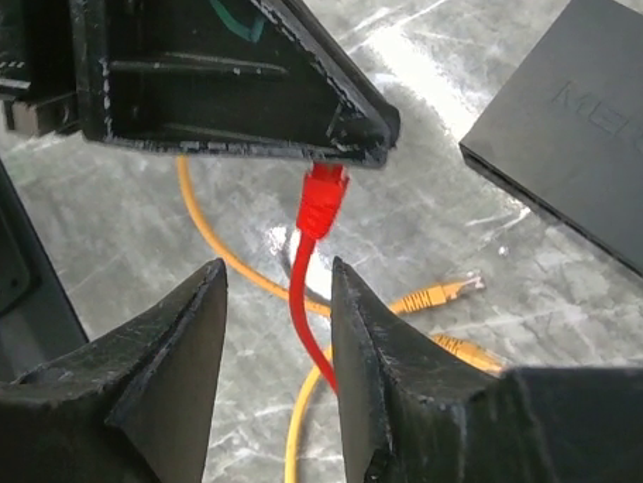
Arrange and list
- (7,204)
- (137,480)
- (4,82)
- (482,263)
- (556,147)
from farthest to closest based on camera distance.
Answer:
(7,204) > (482,263) > (556,147) > (4,82) > (137,480)

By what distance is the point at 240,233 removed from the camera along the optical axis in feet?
1.154

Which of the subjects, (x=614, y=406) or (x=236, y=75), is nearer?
(x=614, y=406)

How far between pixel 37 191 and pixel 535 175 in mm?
349

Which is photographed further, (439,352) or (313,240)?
(313,240)

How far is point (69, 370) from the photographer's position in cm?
7.7

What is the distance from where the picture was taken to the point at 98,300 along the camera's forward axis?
0.384m

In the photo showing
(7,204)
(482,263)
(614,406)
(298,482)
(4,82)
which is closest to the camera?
(614,406)

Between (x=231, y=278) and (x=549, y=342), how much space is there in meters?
0.185

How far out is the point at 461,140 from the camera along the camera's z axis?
0.286 meters

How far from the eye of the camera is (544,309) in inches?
11.49

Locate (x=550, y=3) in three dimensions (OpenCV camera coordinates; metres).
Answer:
(0.126, -0.131, 0.301)

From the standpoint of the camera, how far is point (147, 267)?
0.373 m

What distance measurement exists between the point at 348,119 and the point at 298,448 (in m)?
0.232

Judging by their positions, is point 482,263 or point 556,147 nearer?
point 556,147

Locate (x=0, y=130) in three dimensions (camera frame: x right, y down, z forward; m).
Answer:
(-0.260, -0.089, 0.430)

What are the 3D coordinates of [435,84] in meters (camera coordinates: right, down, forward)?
(0.066, -0.091, 0.319)

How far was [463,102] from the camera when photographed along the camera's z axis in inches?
12.33

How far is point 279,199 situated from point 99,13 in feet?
0.703

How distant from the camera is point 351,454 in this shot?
9.6 cm

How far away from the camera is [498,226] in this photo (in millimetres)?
302

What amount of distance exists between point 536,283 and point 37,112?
0.248 metres

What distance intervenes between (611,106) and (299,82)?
0.184 m
